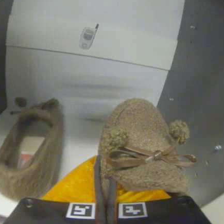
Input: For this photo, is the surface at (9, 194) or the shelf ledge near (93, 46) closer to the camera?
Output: Going with the surface at (9, 194).
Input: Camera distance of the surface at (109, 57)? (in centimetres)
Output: 30.2 centimetres.
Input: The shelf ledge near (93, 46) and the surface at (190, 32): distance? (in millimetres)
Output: They're about 181 millimetres apart.
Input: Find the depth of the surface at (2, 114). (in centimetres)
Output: 30.9 centimetres.
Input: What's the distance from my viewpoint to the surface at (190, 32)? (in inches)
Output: Approximately 9.7 inches.
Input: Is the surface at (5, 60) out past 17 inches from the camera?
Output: No.
